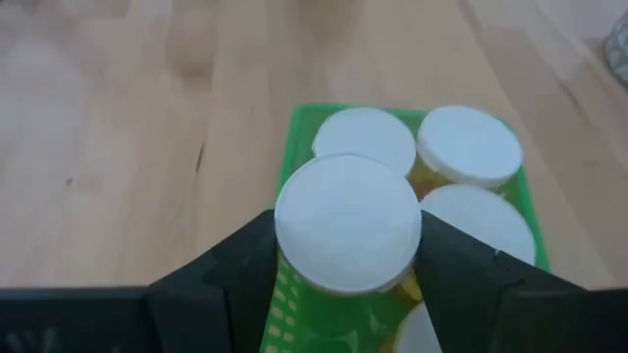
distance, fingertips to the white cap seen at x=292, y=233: 0.021 meters
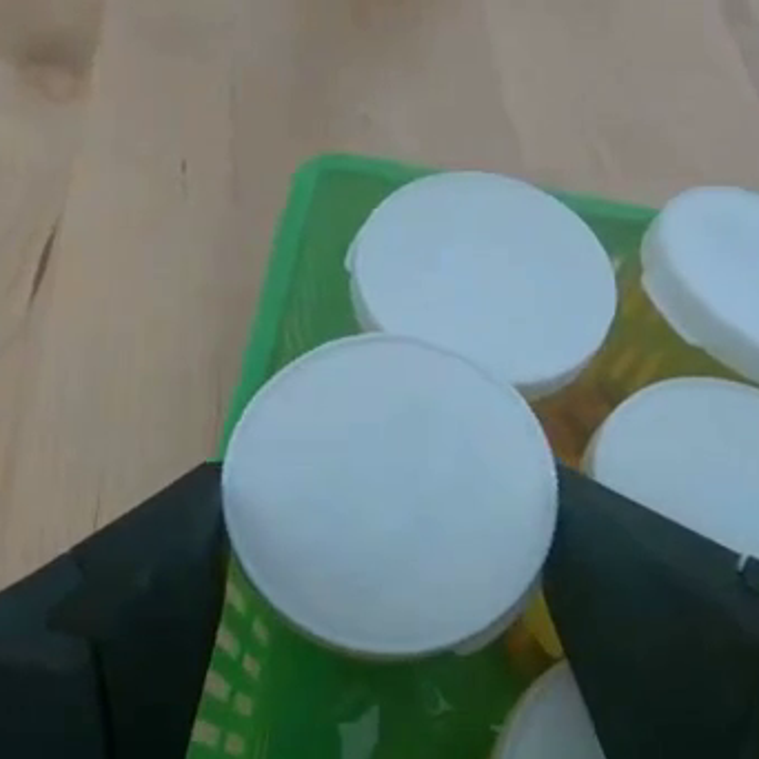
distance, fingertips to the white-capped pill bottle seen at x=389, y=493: 0.017 meters
